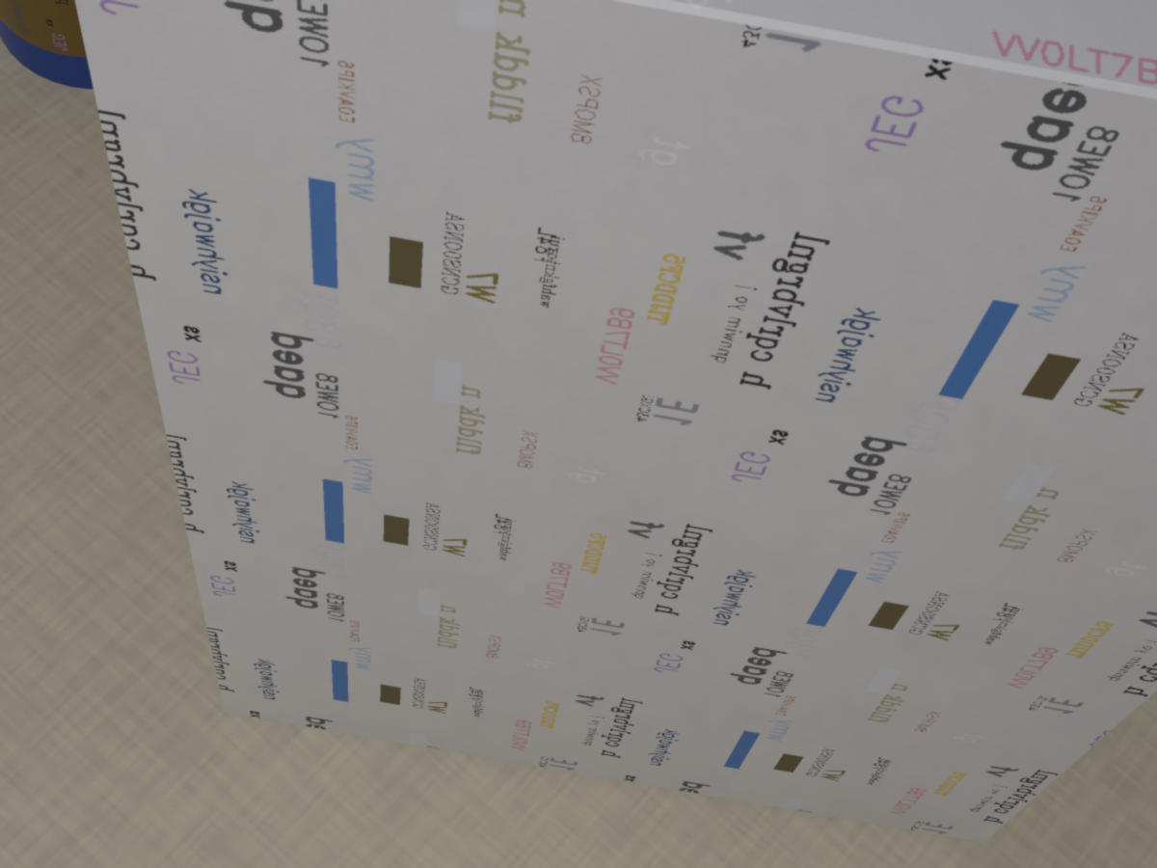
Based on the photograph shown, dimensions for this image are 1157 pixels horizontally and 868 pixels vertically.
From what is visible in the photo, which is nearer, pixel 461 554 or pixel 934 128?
pixel 934 128

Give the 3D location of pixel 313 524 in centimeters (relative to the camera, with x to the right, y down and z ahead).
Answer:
(-5.1, 1.7, 35.6)

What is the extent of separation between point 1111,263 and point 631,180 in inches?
2.51

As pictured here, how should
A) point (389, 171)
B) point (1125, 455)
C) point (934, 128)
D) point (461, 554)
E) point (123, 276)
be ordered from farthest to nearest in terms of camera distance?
point (123, 276) → point (461, 554) → point (1125, 455) → point (389, 171) → point (934, 128)

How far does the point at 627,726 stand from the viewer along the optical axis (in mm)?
434

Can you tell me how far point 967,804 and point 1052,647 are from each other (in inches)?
4.03

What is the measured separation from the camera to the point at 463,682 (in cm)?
42.3

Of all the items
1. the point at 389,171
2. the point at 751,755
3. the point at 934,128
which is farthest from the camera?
the point at 751,755

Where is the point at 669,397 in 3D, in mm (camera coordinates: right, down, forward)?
(14, -6, 293)

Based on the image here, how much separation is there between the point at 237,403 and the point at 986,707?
0.17 meters

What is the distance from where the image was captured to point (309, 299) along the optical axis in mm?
282

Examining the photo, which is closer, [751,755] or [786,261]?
[786,261]

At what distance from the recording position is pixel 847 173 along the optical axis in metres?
0.23

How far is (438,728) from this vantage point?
455 millimetres

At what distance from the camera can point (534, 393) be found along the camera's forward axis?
29.8 centimetres

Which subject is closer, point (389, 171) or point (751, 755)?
point (389, 171)

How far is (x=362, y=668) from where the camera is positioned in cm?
42.5

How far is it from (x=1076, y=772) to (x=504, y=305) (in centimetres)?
27.3

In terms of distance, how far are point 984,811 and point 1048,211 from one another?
0.25 m

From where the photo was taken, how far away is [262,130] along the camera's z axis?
0.806 feet

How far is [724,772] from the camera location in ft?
1.49

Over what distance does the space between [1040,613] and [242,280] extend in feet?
0.53

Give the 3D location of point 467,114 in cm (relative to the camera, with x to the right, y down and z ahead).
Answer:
(-1.4, -4.0, 23.6)
